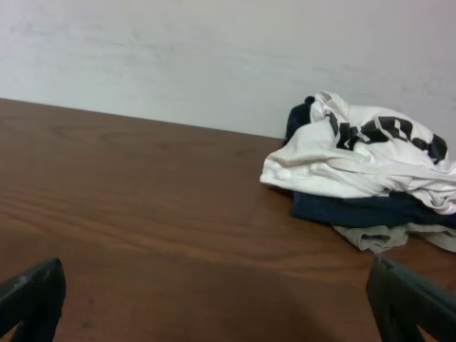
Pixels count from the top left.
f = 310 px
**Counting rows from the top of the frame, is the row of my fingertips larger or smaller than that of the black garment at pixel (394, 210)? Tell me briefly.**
The row number is larger for the fingertips.

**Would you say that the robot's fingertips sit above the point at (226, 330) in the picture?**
Yes.

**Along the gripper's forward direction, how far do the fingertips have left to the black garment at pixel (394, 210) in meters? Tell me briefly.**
Estimated 0.237 m.

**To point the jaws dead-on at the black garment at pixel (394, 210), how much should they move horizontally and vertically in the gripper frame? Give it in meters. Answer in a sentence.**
To line the gripper up with the black garment at pixel (394, 210) in its own frame, it should move 0.211 m to the right and 0.121 m down.

